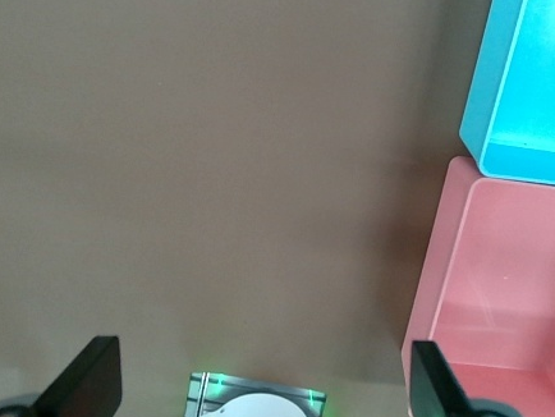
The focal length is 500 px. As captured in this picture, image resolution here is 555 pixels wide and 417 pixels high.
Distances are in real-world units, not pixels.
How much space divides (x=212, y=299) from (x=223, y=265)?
5.5 centimetres

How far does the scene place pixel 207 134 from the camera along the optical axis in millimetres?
580

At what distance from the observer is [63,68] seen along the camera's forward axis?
21.84 inches

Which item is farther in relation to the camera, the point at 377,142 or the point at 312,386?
the point at 312,386

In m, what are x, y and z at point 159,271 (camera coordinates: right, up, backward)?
(-0.153, -0.081, -0.659)

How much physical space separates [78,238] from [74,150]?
4.63 inches

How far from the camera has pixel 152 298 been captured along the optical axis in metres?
0.676

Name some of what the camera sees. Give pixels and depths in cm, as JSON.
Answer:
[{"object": "pink bin", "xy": [547, 298], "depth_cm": 65.5}]

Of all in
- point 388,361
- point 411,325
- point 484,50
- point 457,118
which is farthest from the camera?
point 388,361

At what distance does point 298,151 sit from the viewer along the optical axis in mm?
585

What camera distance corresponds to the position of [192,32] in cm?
53.3

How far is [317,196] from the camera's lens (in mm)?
607

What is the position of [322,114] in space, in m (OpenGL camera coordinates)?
(0.053, 0.109, -0.565)

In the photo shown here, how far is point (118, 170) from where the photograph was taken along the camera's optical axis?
0.602 metres

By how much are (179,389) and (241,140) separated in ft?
1.270

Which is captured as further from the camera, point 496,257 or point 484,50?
point 496,257

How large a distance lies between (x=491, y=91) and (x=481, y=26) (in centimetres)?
9.5

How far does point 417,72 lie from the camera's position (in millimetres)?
541
